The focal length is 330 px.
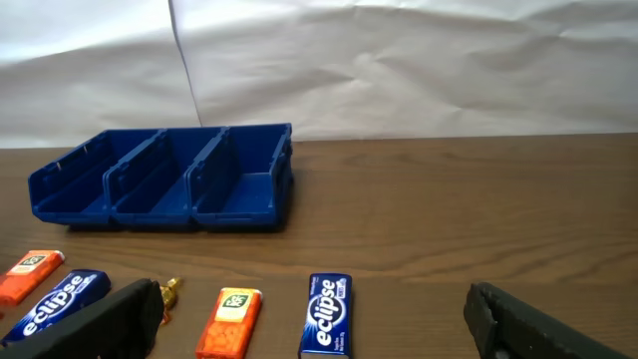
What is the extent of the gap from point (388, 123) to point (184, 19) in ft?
1.206

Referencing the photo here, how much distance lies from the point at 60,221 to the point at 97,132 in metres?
0.300

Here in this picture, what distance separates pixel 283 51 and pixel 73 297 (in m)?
0.414

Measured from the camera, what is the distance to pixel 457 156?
0.534m

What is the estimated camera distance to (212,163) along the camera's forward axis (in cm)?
40.5

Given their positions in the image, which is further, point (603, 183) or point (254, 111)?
point (254, 111)

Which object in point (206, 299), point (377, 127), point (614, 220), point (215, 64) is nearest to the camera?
point (206, 299)

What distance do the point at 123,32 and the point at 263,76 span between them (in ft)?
0.775

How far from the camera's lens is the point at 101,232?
0.415 meters

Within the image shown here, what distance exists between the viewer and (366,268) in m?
0.332

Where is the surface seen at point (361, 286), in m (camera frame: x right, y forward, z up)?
(0.042, 0.312, -0.099)

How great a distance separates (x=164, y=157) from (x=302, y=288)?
297mm

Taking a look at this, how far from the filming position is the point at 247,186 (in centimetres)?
48.1

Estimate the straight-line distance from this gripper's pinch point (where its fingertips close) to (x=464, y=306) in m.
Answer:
0.238

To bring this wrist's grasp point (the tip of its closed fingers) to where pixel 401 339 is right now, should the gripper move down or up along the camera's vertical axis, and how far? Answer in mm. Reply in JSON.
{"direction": "down", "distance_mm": 96}

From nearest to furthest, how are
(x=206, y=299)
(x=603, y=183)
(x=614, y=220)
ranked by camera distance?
(x=206, y=299) < (x=614, y=220) < (x=603, y=183)

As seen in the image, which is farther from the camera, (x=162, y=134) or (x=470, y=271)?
(x=162, y=134)

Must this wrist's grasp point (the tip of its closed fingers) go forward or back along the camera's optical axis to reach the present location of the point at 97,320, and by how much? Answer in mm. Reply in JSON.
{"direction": "back", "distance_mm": 30}

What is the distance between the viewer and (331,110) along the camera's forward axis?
554mm

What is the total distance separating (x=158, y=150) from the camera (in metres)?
0.457

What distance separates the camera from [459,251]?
0.343 m

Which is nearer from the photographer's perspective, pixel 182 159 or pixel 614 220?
pixel 614 220

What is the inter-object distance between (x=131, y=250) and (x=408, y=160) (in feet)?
1.353

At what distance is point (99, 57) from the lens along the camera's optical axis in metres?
0.550

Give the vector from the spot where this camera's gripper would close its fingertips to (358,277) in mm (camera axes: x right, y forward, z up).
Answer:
(40, 223, -63)

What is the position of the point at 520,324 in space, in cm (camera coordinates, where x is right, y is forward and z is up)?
(4.7, 7.5, -3.3)

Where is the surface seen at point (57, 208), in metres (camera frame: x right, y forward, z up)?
(-0.320, 0.399, -0.032)
